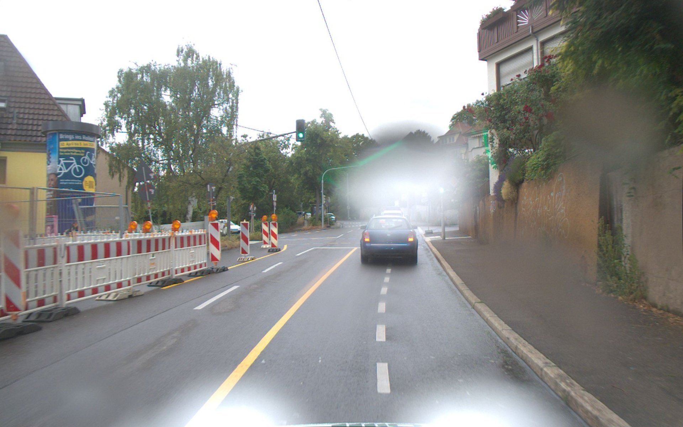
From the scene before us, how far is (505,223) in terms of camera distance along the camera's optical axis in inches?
794

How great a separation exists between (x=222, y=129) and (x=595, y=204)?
1148 inches

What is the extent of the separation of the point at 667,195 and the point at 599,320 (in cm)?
214

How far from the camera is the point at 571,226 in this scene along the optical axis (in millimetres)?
12390

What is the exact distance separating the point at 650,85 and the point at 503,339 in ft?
14.4

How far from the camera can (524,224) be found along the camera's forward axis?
17262 mm

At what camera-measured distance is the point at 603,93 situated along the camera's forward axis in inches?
380

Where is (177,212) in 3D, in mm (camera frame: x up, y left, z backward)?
(-138, 10373, -35126)

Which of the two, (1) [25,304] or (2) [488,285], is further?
(2) [488,285]

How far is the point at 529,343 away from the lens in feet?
21.2

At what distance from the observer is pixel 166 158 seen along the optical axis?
35288 mm

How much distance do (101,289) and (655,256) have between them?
347 inches

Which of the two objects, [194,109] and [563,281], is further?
[194,109]

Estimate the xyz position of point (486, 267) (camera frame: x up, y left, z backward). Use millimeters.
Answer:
(-1400, -3589, -14770)

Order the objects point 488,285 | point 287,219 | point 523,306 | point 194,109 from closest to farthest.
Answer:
1. point 523,306
2. point 488,285
3. point 194,109
4. point 287,219

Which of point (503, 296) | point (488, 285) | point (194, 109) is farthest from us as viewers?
point (194, 109)

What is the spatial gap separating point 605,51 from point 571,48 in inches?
14.0

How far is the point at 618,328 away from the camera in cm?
708

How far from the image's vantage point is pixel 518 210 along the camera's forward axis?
18.1 metres

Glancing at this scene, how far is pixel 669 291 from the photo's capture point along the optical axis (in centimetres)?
799

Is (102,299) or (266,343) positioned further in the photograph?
(102,299)

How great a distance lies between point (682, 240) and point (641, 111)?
1.75 m

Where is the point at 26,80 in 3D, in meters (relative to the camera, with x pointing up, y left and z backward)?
(6.36, 16.62, -29.74)
